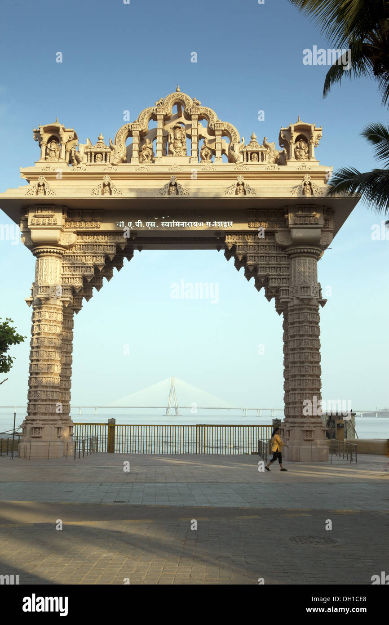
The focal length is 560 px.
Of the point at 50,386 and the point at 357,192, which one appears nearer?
the point at 357,192

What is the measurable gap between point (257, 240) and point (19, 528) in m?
15.7

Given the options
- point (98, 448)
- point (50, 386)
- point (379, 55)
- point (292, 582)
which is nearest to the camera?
point (292, 582)

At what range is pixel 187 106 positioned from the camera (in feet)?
76.4

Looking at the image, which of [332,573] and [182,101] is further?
[182,101]

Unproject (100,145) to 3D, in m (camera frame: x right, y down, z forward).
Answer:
(-3.84, -6.81, 22.80)

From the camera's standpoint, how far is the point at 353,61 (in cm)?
1353

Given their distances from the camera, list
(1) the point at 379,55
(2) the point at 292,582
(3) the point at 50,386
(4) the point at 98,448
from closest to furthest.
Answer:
(2) the point at 292,582
(1) the point at 379,55
(3) the point at 50,386
(4) the point at 98,448

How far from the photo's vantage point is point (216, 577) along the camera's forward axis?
609 cm

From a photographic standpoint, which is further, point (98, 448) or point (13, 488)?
point (98, 448)

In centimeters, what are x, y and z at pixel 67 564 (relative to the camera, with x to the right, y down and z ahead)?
(-150, 297, 660)

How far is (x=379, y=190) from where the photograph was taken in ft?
45.8

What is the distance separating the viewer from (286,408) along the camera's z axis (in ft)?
71.1

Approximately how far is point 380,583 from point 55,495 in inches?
322

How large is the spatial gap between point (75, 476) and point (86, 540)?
26.0ft

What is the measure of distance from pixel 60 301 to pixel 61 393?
386cm

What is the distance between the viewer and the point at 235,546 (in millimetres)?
7613

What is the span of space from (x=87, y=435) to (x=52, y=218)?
10.5 meters

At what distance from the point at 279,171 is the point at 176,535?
16.5 metres

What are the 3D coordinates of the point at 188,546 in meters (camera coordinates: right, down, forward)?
(-0.08, 3.19, 7.61)

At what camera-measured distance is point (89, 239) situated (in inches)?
885

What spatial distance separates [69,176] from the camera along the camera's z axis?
2216cm

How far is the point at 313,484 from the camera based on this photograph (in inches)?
580
